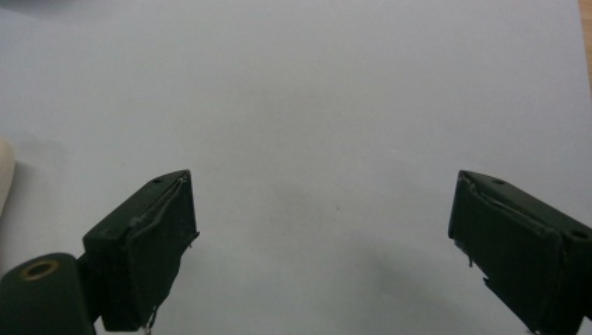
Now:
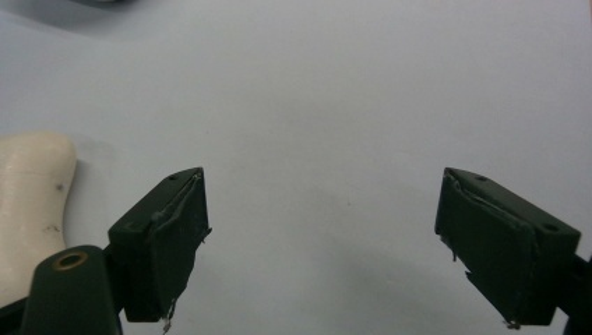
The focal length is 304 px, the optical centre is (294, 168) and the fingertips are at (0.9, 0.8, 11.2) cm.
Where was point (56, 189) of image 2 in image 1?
out of view
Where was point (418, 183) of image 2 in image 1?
[413, 182]
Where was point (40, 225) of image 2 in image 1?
out of view
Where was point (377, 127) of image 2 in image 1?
[366, 121]
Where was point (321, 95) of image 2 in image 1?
[304, 86]
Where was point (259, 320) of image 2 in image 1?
out of view
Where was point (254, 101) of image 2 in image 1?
[229, 92]
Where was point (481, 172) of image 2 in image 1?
[490, 173]
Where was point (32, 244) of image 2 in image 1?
out of view
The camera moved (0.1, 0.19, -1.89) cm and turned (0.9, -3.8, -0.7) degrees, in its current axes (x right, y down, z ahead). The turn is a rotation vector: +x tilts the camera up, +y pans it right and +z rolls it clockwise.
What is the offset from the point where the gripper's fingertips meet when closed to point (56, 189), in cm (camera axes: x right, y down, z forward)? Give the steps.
Same point in image 1: out of view, so can't triangulate
Estimated depth ≈ 14.2 cm
Right of the camera ≈ -11.3 cm
Down from the camera ≈ 1.0 cm
Offset = (right, down, depth) − fingertips = (-11.3, 1.0, 14.2) − (0.9, 0.8, 11.2) = (-12.2, 0.2, 3.0) cm
Between the fingers? no
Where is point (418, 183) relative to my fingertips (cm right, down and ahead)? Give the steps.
Same point in image 1: (413, 182)
Lens distortion: small
Without the rotation = (413, 182) rotated by (-0.9, 3.8, 0.7) degrees = (437, 189)
Disparity in x = 437 − 418 = 19 px
Pixels from centre = 437 − 294 = 143 px
Depth = (focal length × move right − pixels from centre × move ahead) ÷ disparity = (304 × 0.1 − 143 × (-1.89)) ÷ 19 = (30.4 − (-270.27)) ÷ 19 = 300.67 ÷ 19 = 15.8 cm
Right of the camera = (x − centre x) × depth ÷ focal length = (418 − 294) × 15.8 ÷ 304 = 6.4 cm
Down from the camera = (y − centre y) × depth ÷ focal length = (183 − 168) × 15.8 ÷ 304 = 0.8 cm
Offset = (right, down, depth) − fingertips = (6.4, 0.8, 15.8) − (0.9, 0.8, 11.2) = (5.5, 0.0, 4.6) cm
Between the fingers? no
